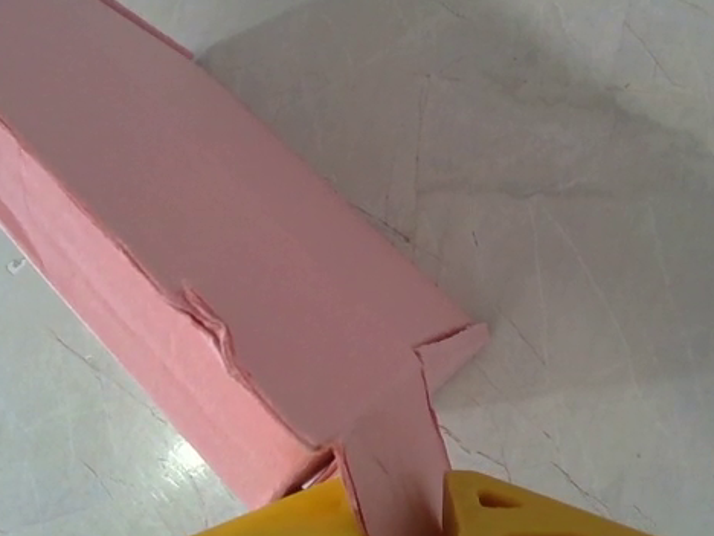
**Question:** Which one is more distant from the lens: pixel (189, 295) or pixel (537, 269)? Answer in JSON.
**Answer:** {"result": "pixel (537, 269)"}

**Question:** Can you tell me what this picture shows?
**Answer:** A pink cardboard box lies on a scratched grey surface, with a flap at its end between two yellow gripper fingers.

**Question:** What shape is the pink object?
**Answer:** It is a long rectangular box.

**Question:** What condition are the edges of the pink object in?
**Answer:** Torn and worn in places

